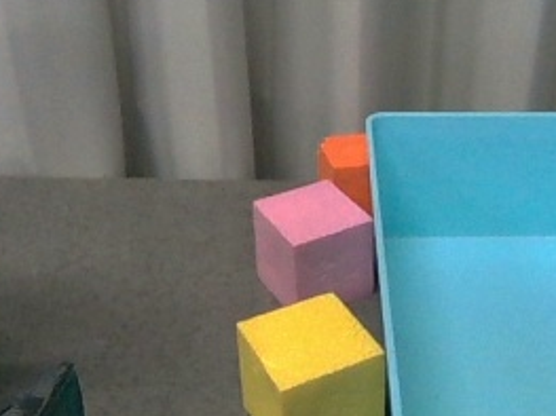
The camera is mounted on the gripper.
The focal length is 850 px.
| the surface at (351, 148) depth value | 0.632 m |
| viewer distance to the surface at (199, 182) | 0.728 m |
| camera depth of the surface at (413, 98) | 0.731 m |
| the surface at (495, 155) distance to camera | 0.600 m |
| closer to camera (the surface at (193, 66) vs the surface at (440, 286)) | the surface at (440, 286) |
| depth at the surface at (155, 300) | 0.583 m |
| line length the surface at (495, 155) to the surface at (413, 98) | 0.148 m |
